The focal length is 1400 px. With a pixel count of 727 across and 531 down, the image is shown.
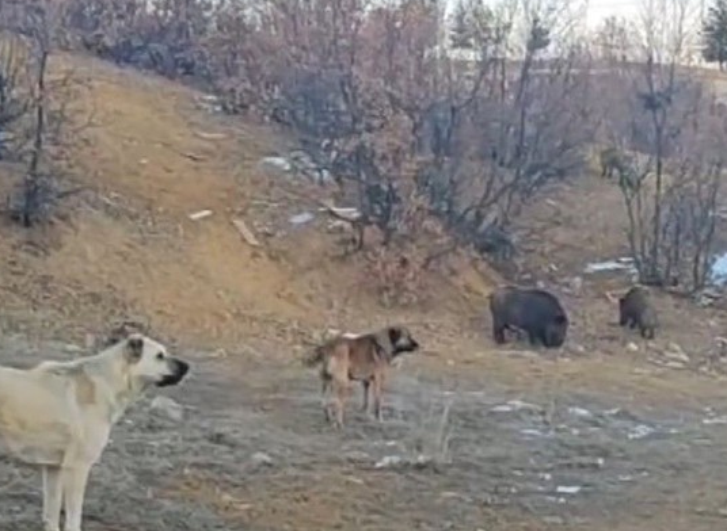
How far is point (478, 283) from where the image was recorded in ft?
68.7

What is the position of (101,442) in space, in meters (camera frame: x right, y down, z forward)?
(-1.33, 0.90, 7.18)

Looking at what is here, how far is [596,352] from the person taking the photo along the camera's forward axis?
59.1 feet

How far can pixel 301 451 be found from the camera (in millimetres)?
10158

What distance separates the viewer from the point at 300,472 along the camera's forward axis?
31.0 feet

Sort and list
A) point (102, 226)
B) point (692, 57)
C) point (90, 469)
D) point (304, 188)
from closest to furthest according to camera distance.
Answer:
1. point (90, 469)
2. point (102, 226)
3. point (304, 188)
4. point (692, 57)

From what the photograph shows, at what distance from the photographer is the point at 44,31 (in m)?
17.6

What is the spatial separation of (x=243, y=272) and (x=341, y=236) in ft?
7.19

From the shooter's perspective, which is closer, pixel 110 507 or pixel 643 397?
pixel 110 507

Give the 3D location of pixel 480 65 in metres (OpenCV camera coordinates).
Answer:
(1.89, -3.23, 22.50)

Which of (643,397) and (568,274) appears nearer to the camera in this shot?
(643,397)

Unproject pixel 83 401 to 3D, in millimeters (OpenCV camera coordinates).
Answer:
(-1406, 684, 7123)

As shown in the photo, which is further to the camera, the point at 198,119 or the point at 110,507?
the point at 198,119

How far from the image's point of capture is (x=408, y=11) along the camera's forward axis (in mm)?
21254

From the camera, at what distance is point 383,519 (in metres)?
8.33

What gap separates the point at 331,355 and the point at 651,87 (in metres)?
15.5

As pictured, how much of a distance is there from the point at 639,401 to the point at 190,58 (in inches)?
601

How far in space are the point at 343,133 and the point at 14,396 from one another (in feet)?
47.3

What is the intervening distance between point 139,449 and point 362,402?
3.11 metres

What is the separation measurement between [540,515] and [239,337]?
25.1 feet

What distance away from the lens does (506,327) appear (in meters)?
18.2

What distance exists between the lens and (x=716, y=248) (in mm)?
24883

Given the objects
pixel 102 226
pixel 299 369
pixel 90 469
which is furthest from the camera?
pixel 102 226
